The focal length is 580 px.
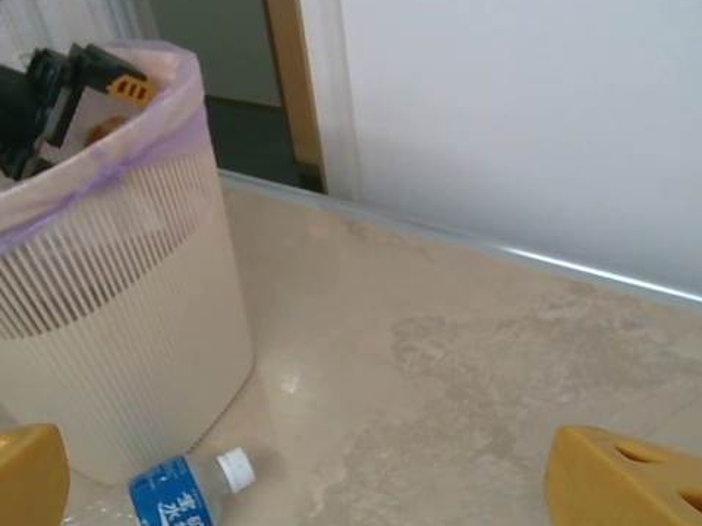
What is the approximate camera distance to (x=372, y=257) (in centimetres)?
70.7

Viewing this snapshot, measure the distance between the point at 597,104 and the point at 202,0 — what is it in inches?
100.49

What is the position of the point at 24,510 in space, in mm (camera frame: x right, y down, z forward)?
(-47, 36, 79)

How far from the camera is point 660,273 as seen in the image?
689mm

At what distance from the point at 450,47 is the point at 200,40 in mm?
2551

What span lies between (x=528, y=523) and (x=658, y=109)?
41.2 centimetres

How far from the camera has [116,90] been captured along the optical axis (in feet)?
1.381

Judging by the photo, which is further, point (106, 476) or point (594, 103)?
point (594, 103)

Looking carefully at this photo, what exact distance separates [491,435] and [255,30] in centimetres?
250.4

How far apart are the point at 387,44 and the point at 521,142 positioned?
202 millimetres

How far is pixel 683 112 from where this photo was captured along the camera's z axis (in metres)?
0.578

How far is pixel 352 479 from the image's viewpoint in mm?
480

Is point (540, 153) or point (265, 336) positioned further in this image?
point (540, 153)

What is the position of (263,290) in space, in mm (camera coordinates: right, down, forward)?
(-104, 33, 677)

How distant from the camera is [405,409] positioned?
1.739 feet

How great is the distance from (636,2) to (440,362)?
0.380m

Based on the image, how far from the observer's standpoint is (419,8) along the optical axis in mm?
659

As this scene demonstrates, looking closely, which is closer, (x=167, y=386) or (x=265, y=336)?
(x=167, y=386)

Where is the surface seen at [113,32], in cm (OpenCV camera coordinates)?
(-34.1, -33.1, 79.0)

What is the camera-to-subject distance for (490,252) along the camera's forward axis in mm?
690

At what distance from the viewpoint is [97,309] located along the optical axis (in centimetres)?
37.4

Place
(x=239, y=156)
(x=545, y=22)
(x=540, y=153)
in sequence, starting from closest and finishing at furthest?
(x=545, y=22)
(x=540, y=153)
(x=239, y=156)

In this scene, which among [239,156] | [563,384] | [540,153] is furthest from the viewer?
[239,156]
